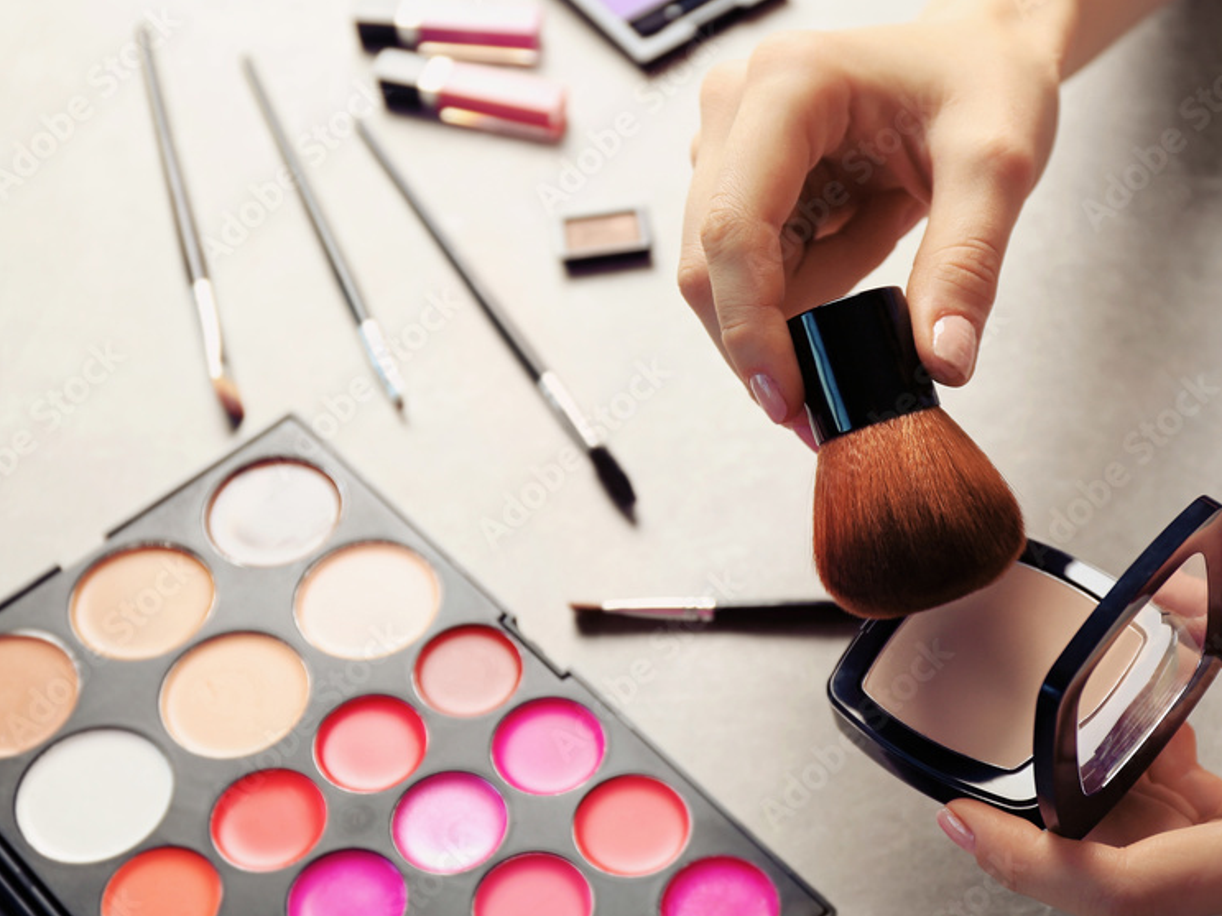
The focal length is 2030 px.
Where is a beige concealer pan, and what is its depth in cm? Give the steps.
Location: (142, 602)
Opposite edges: (71, 624), (212, 579)
Apparent span = √((212 − 71)² + (624 − 579)²) = 148 px
True span ≈ 3.9 cm
Depth = focal length × true span / apparent span = 2030 × 3.9 / 148 = 53.5 cm
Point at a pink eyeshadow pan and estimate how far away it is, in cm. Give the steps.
Location: (721, 910)
Opposite edges: (663, 915), (777, 905)
Apparent span = √((777 − 663)² + (915 − 905)²) = 114 px
True span ≈ 2.8 cm
Depth = focal length × true span / apparent span = 2030 × 2.8 / 114 = 49.9 cm
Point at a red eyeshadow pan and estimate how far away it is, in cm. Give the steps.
Location: (268, 819)
Opposite edges: (214, 846), (321, 796)
Apparent span = √((321 − 214)² + (846 − 796)²) = 118 px
True span ≈ 3.0 cm
Depth = focal length × true span / apparent span = 2030 × 3.0 / 118 = 51.6 cm
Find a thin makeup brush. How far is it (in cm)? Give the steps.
Location: (191, 244)
Opposite edges: (142, 27), (234, 428)
Apparent span = √((234 − 142)² + (428 − 27)²) = 411 px
True span ≈ 12.0 cm
Depth = focal length × true span / apparent span = 2030 × 12.0 / 411 = 59.3 cm
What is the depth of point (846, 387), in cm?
45.5
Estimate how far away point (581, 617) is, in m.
0.545
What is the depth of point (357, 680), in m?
0.527
